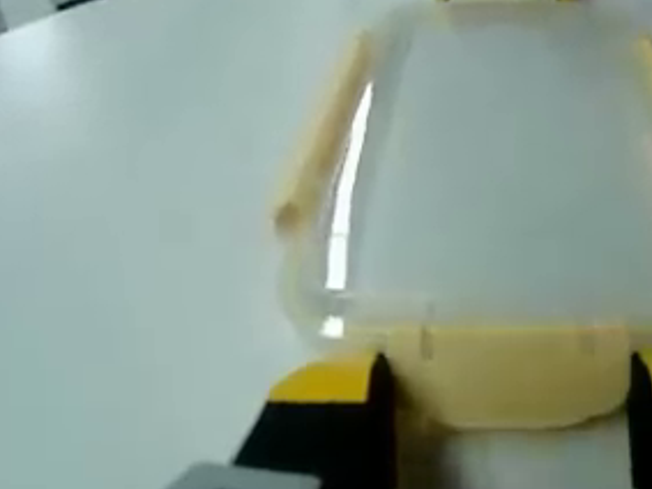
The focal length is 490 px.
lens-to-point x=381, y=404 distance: 105 millimeters
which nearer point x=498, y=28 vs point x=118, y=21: Point x=498, y=28
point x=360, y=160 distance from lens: 191 millimeters
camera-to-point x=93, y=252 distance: 200 millimeters
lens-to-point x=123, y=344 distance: 166 millimeters
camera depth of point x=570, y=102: 181 millimeters
